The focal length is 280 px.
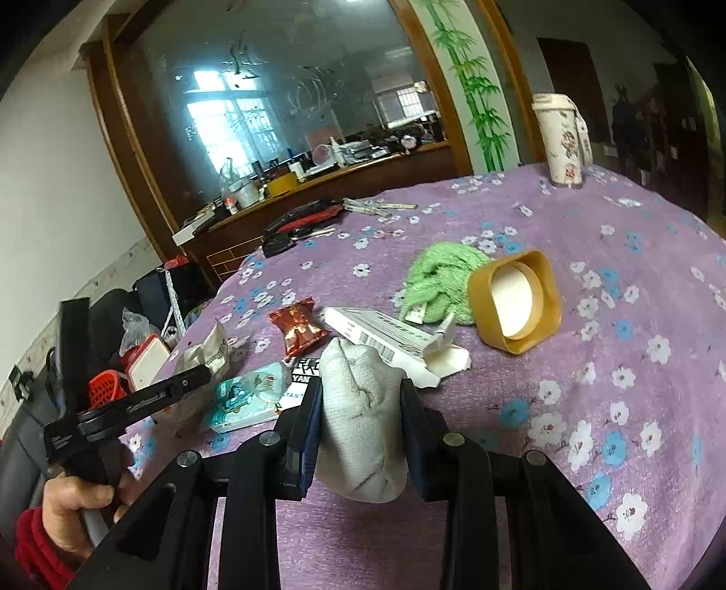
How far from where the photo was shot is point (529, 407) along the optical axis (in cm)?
14.2

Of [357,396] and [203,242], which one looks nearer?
[357,396]

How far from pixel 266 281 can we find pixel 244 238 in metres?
0.646

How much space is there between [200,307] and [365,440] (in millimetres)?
1243

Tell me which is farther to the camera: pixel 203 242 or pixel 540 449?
pixel 203 242

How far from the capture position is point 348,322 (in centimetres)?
21.4

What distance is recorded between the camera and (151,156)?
35.12 inches

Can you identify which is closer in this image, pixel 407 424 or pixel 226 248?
pixel 407 424

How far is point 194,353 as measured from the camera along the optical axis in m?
0.233

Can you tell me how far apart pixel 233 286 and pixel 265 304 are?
0.493ft

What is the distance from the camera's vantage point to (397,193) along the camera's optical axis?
62.7 centimetres

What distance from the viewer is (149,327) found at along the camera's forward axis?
37.01 inches

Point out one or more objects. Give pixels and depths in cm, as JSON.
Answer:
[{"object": "wipe pack", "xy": [209, 349], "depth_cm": 24.1}, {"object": "crumpled grey-white cloth wad", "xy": [363, 408], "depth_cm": 9.8}, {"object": "white box", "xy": [385, 331], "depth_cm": 20.3}, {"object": "yellow square tub", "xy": [517, 300], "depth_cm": 18.9}, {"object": "tall white cup", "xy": [561, 136], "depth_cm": 32.3}, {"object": "green cloth", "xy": [440, 272], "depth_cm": 21.4}]

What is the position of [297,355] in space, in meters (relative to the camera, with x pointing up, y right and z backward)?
(-0.040, -0.059, -0.262)

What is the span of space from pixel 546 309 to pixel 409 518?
6.85 inches

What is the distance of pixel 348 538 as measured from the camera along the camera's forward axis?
11.7cm

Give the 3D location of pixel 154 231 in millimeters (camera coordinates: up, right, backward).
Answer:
(447, -1107, -1165)

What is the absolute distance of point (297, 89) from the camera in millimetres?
742
